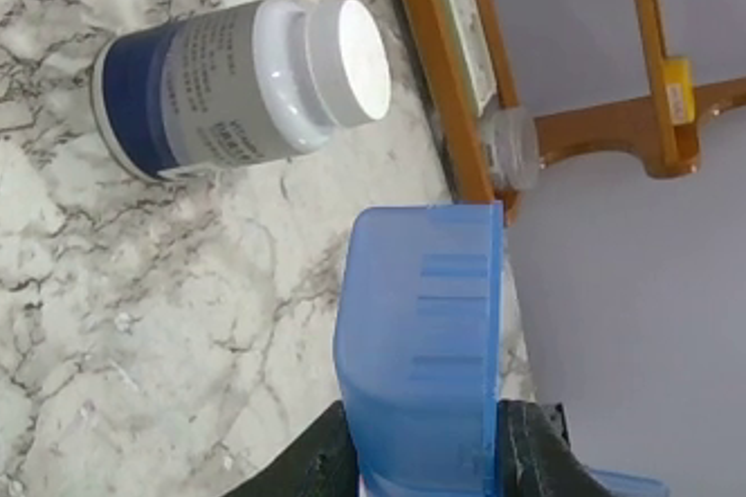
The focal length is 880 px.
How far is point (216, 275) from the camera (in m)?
0.340
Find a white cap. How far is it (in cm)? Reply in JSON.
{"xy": [351, 73], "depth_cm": 26.7}
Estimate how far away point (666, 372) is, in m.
0.826
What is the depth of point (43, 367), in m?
0.250
